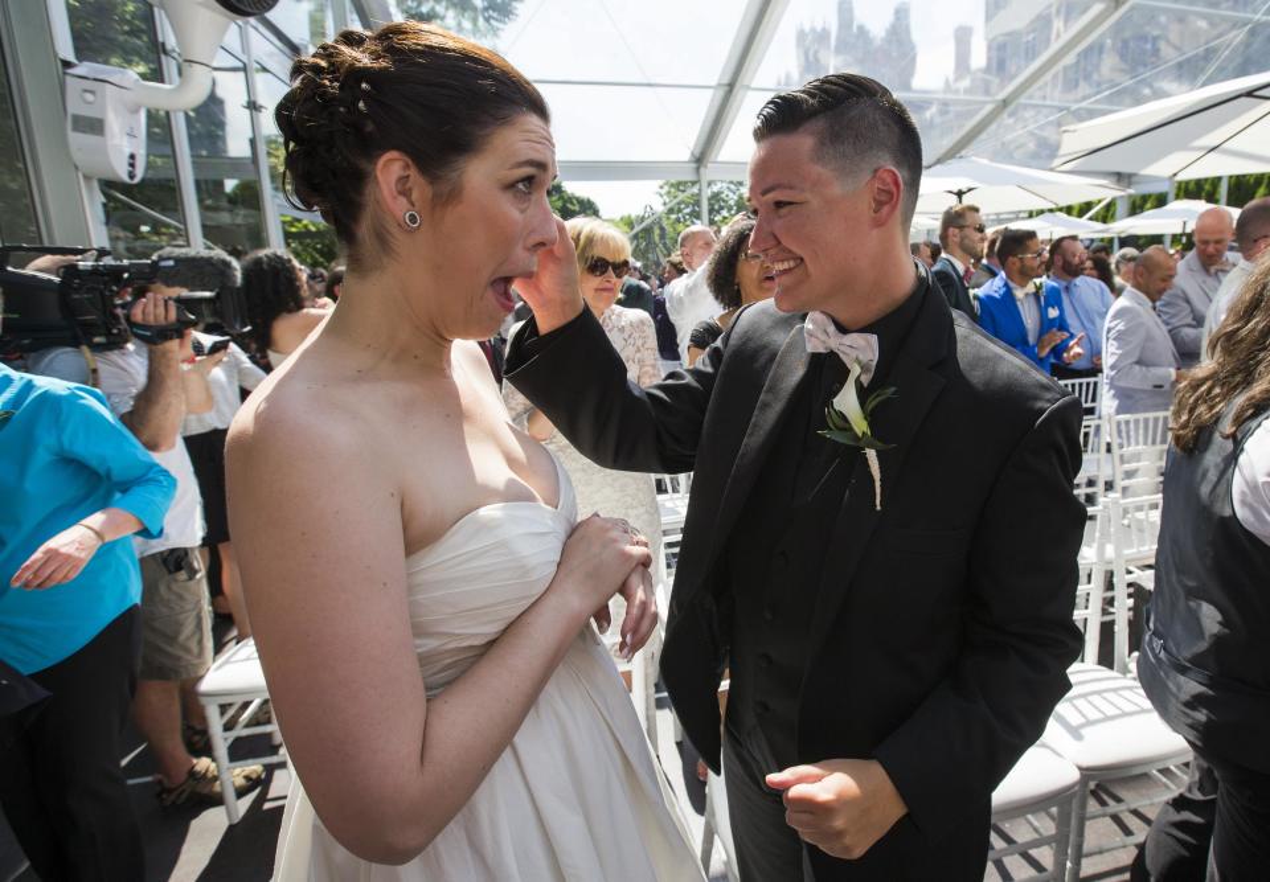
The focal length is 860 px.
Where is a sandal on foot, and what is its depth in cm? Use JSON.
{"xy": [209, 783], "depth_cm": 235.8}
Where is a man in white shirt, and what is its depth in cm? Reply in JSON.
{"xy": [168, 556], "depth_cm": 229.5}
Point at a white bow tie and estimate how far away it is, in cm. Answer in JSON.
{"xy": [842, 344], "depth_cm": 127.1}
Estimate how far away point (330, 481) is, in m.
0.964
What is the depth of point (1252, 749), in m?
1.375
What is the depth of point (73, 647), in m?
1.709
